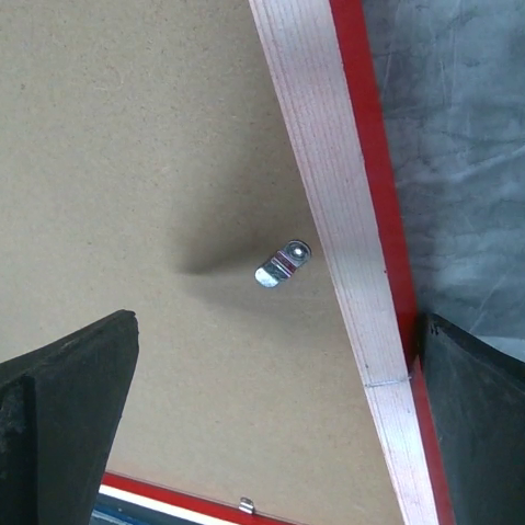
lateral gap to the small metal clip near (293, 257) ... Right: 6 mm.
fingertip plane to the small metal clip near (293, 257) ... 13 mm.
